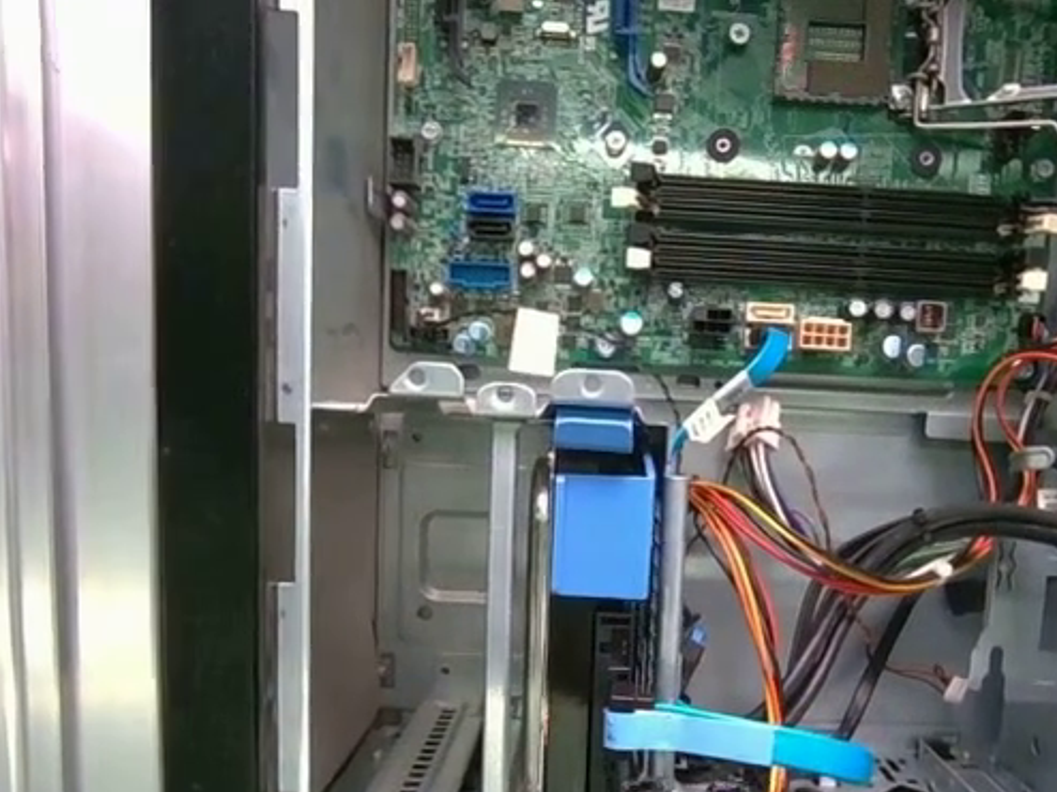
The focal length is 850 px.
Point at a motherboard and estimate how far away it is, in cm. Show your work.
Position in the image: (636, 180)
Opposite edges: (388, 176), (1054, 192)
Size in pixels = √((1054 − 388)² + (192 − 176)²) = 666 px
Actual size ≈ 24.9 cm
Distance = focal length × actual size ÷ size in pixels = 850 × 24.9 ÷ 666 = 31.8 cm
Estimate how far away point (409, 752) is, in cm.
28.6
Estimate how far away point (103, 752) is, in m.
0.351
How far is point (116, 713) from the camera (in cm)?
35.0
